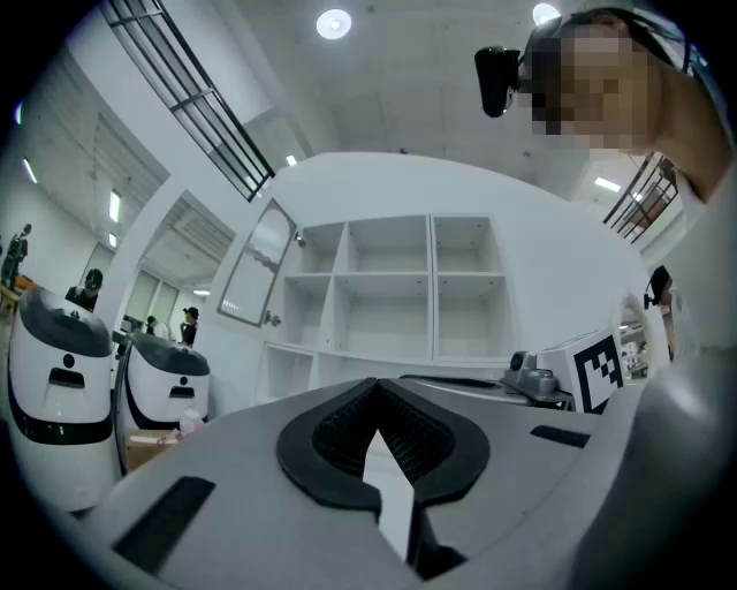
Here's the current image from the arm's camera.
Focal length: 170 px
| distance the surface at (x=503, y=184) to the surface at (x=410, y=134) | 3431mm |
| measured depth of the surface at (x=410, y=134) | 3049mm |
| distance camera to the surface at (x=503, y=184) | 1021mm |
| depth at the surface at (x=491, y=181) | 1061mm |
